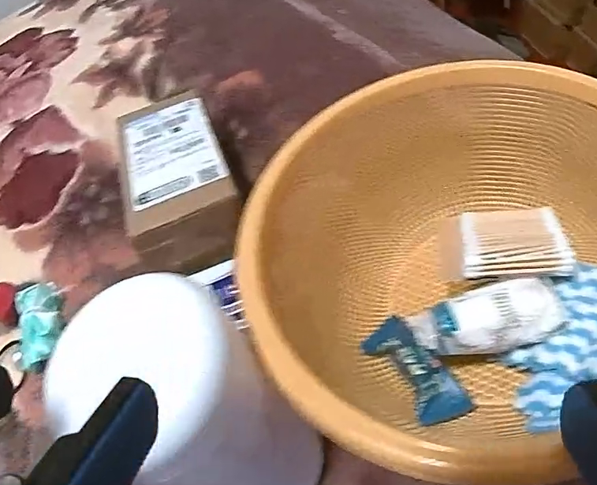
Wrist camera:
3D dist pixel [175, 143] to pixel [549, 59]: 1351 mm
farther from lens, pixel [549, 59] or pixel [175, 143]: pixel [549, 59]
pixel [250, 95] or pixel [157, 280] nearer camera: pixel [157, 280]
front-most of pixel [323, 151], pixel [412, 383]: pixel [412, 383]
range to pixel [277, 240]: 282 mm
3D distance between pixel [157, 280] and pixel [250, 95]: 346 mm
